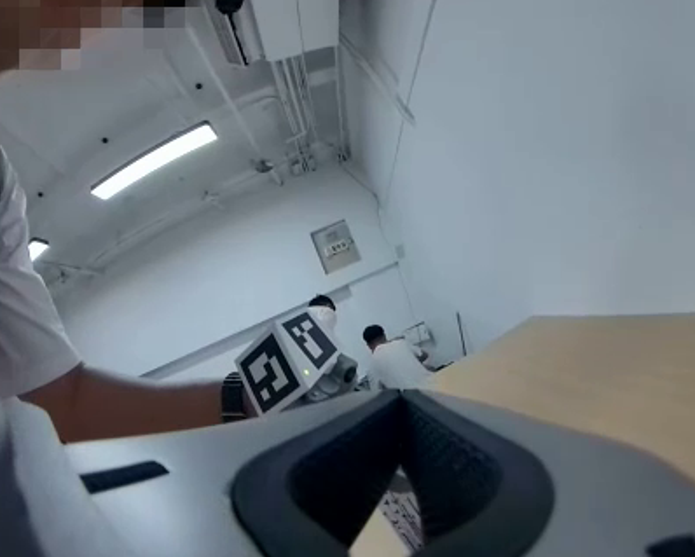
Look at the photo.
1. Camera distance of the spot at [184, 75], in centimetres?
158 cm.
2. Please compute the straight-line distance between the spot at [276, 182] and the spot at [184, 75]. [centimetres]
144 cm.
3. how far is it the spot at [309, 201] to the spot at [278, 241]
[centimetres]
56 cm.
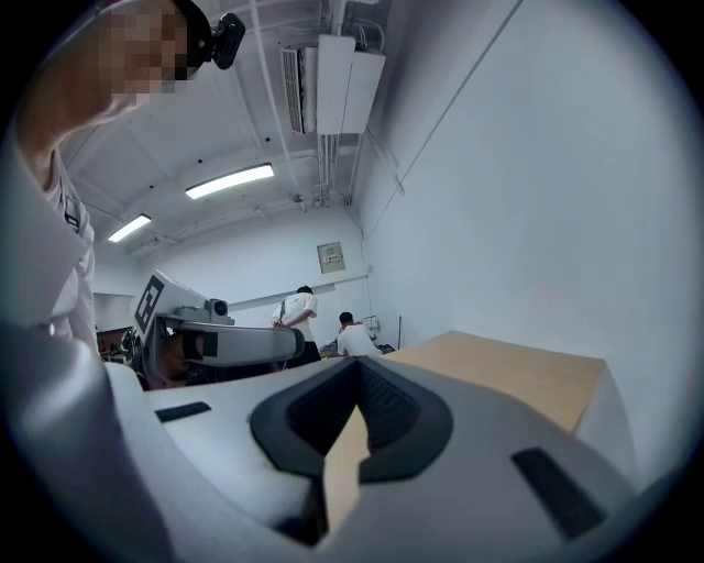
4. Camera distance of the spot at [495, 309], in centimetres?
72 cm.
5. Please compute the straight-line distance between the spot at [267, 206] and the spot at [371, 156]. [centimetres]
171 cm.
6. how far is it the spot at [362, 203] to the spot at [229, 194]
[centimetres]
207 cm.
